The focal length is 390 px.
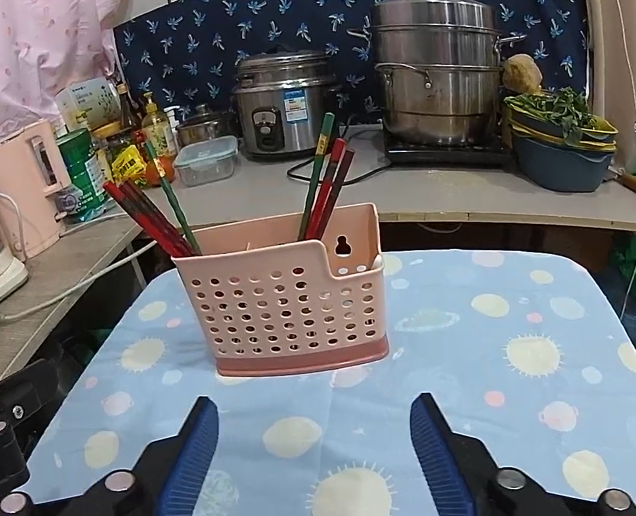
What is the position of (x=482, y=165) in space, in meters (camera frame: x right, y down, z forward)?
(0.346, -0.204, 0.756)

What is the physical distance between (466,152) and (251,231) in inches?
21.59

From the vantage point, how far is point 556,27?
2.516 feet

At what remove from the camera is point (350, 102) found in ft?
3.656

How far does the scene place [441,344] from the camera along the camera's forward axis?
15.15 inches

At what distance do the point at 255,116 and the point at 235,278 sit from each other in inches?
24.57

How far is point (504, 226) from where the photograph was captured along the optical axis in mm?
637

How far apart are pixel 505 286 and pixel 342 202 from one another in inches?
12.28

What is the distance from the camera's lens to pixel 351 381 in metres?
0.361

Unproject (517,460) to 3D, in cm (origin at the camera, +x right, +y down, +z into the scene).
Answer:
(16.4, 15.9, 25.3)

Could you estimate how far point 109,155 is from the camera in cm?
92.9

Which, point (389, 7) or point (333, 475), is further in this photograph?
point (389, 7)

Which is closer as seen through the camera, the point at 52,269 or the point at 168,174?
the point at 52,269

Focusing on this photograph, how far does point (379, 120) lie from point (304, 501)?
3.614ft

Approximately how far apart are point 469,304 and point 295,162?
0.582 meters

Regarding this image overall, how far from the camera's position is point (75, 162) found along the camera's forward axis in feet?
2.343

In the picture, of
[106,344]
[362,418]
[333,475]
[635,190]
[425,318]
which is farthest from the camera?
[635,190]

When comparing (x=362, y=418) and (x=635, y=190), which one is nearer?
(x=362, y=418)

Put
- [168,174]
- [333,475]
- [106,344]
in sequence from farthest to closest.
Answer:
1. [168,174]
2. [106,344]
3. [333,475]

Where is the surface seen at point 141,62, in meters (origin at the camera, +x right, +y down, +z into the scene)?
(-0.574, -0.666, 1.074)

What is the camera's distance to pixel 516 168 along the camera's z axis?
757 millimetres

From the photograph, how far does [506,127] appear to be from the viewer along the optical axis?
0.759 m

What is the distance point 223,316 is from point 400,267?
0.265m
